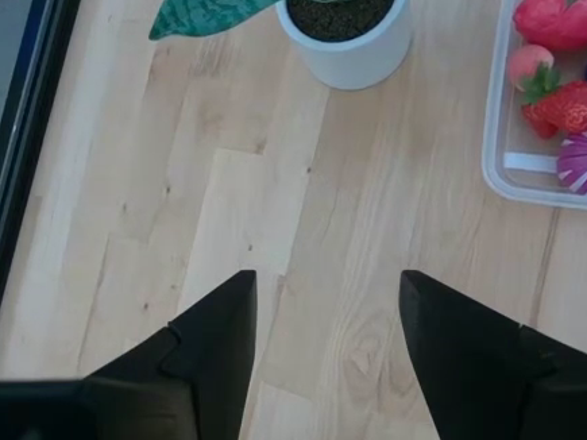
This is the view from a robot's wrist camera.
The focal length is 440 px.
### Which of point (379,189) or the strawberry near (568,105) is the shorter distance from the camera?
The strawberry near (568,105)

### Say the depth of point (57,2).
Approx. 458 mm

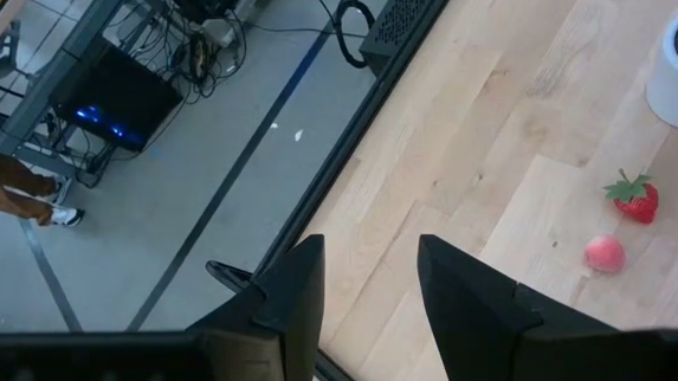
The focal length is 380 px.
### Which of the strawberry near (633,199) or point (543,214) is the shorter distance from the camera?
The strawberry near (633,199)

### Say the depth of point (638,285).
Approx. 330 mm

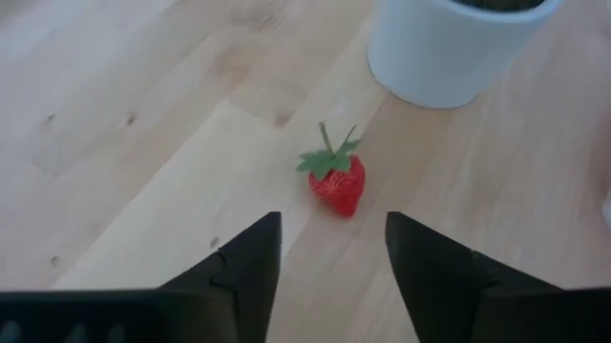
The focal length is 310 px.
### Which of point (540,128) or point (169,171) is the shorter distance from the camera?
Point (169,171)

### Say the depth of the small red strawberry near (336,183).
Approx. 164 mm

